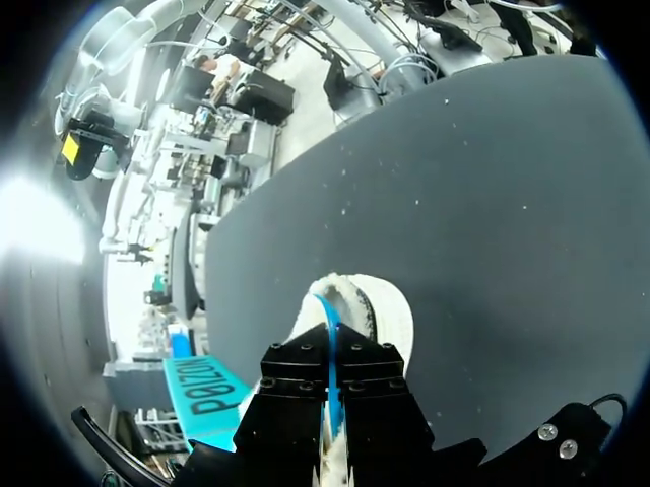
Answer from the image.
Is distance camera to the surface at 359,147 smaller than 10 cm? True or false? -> false
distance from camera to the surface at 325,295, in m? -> 0.132
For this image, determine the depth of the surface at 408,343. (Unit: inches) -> 5.4
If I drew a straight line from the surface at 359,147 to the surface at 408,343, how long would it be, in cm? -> 18.4
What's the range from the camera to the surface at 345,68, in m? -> 0.844
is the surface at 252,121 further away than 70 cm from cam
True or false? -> true
